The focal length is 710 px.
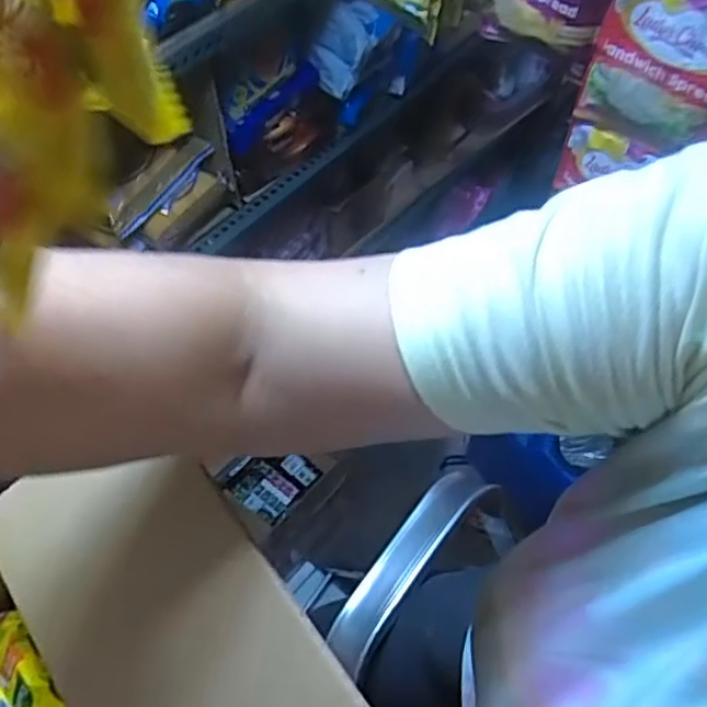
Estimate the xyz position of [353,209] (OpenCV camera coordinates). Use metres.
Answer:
(0.001, -0.300, 1.499)

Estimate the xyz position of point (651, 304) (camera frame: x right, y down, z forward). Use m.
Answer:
(0.090, -0.015, 0.210)

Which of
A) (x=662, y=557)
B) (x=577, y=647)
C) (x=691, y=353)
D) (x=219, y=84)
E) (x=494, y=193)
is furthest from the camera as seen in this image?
(x=494, y=193)

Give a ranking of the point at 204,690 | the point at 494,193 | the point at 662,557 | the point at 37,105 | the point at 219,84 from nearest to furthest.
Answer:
the point at 37,105
the point at 662,557
the point at 204,690
the point at 219,84
the point at 494,193

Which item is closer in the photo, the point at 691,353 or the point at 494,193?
the point at 691,353

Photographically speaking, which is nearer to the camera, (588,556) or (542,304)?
(542,304)

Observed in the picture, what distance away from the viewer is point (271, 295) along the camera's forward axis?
0.261 metres

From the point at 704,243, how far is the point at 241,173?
3.392 feet

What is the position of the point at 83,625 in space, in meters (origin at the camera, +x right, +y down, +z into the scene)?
(-0.119, 0.120, 0.310)

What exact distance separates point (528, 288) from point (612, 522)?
0.360 feet

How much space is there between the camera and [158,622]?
1.030 ft

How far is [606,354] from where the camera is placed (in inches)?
8.64

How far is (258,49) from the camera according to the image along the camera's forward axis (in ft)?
3.466

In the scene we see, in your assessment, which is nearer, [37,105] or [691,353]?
[37,105]

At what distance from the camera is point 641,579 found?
0.250m

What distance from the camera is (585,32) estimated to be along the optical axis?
20.16 inches

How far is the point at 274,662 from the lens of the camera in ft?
1.044

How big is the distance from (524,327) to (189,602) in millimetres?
201

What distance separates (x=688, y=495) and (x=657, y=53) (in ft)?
1.164

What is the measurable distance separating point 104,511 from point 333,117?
107.5 cm

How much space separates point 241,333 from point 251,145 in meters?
0.968

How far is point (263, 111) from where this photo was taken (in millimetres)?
1153

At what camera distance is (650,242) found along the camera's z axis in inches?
8.34
